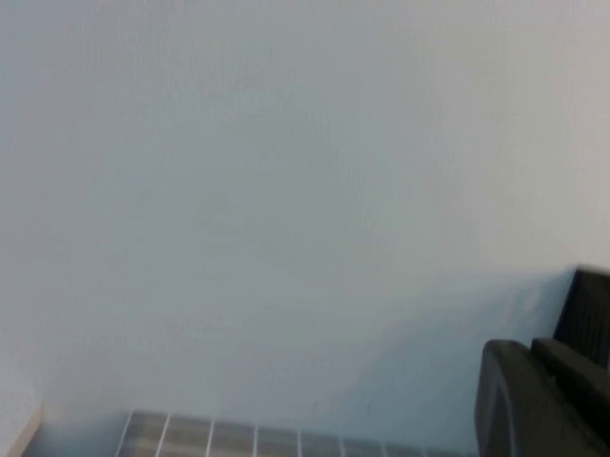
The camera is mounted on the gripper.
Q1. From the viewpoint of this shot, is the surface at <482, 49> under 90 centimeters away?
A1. yes

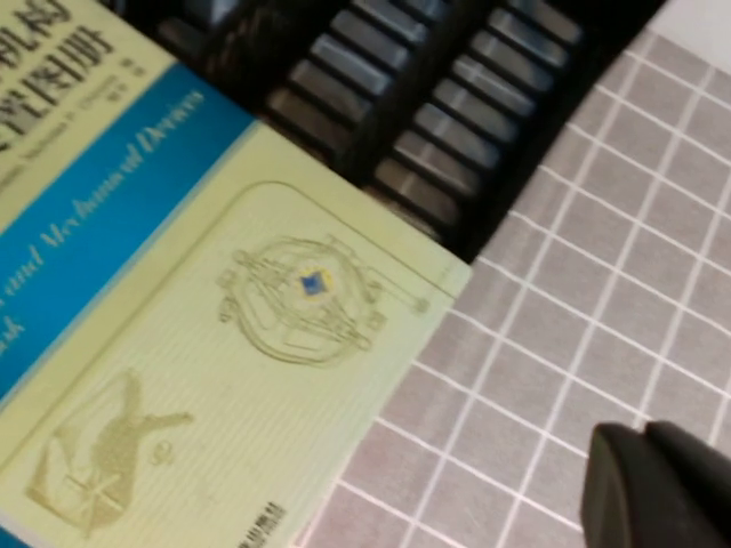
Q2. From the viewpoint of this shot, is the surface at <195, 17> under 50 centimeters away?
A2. yes

